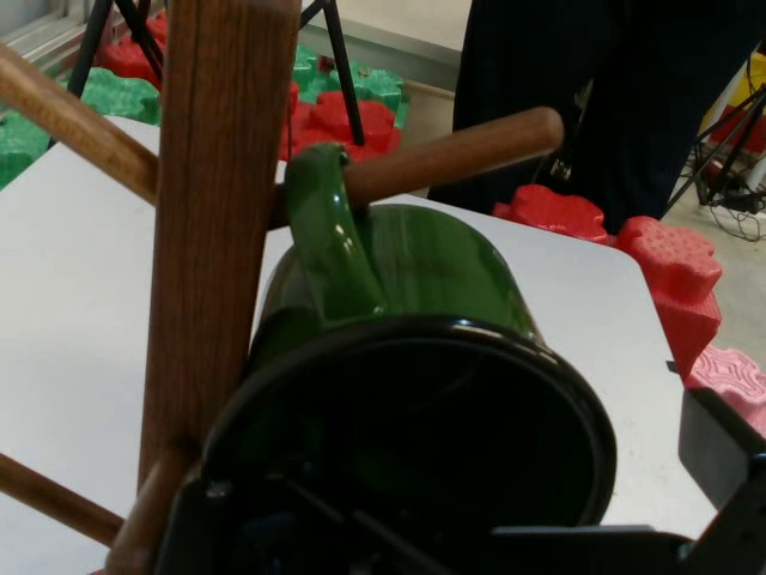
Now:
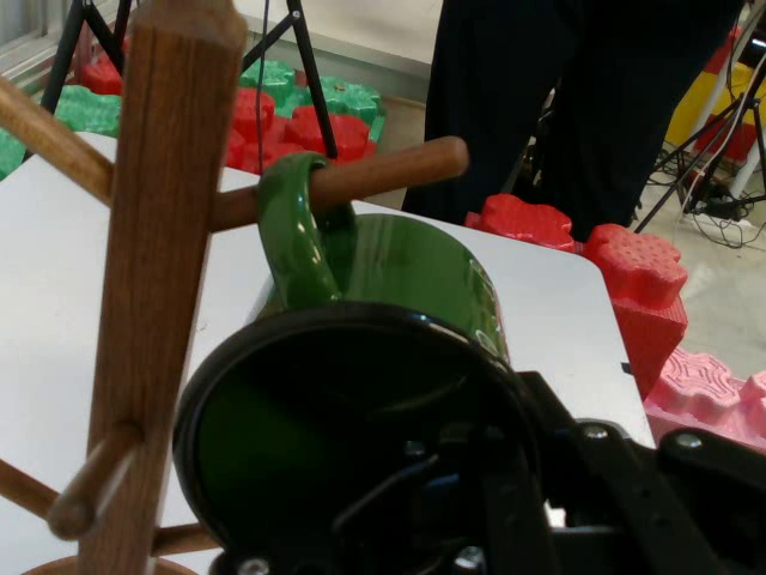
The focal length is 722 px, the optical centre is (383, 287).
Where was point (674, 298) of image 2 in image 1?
[707, 294]
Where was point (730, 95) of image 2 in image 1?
[749, 86]
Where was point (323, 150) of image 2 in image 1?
[350, 137]
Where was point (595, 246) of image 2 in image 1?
[628, 238]
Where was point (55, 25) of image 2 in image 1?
[76, 6]
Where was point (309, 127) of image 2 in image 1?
[335, 113]
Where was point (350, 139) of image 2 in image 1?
[375, 126]
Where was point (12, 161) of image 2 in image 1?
[37, 144]
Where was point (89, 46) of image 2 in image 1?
[110, 27]
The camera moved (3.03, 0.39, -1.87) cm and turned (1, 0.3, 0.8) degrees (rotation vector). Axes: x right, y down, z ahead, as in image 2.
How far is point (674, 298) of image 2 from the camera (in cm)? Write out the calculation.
In image 1: (707, 294)
Lens distortion: small
Corrected for the turn = (707, 294) rotated by (-1, -0.3, -0.8) degrees = (703, 302)
Shift in x = 703 - 674 = 29 px
Pixels from centre = 703 - 383 = 320 px
Depth = (focal length × move right - pixels from centre × move ahead) / shift = (722 × 3.03 - 320 × (-1.87)) / 29 = (2187.66 - (-598.4)) / 29 = 2786.06 / 29 = 96.1 cm
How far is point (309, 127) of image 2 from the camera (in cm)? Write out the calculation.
In image 1: (335, 113)
Lens distortion: small
Corrected for the turn = (335, 113) rotated by (-1, -0.3, -0.8) degrees = (329, 127)
Shift in x = 329 - 309 = 20 px
Pixels from centre = 329 - 383 = -54 px
Depth = (focal length × move right - pixels from centre × move ahead) / shift = (722 × 3.03 - (-54) × (-1.87)) / 20 = (2187.66 - 100.98) / 20 = 2086.68 / 20 = 104.3 cm
